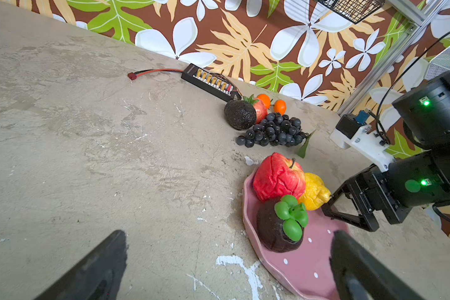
Question: The red apple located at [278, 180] is where the avocado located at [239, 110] needs to go. Does it have to move closer to the camera or farther from the camera?
Answer: closer

Question: To line the gripper up with the pink dotted fruit bowl located at [299, 267] along the image's horizontal axis, should it move left or right?
Answer: right

Question: Can you confirm whether the gripper is to the right of the avocado? Write 1 for yes and 0 for no.
Answer: 0

Question: Keeping the red apple fixed, does the gripper need to slide rightward to come in line with it? Write 1 for yes and 0 for no.
Answer: 1

Question: For the pink dotted fruit bowl located at [299, 267] to reach the avocado, which depth direction relative to the camera is needed: farther or closer?
Answer: farther

Question: In the image, to move the red apple to the pink dotted fruit bowl located at [299, 267], is the direction down or up?
Answer: down

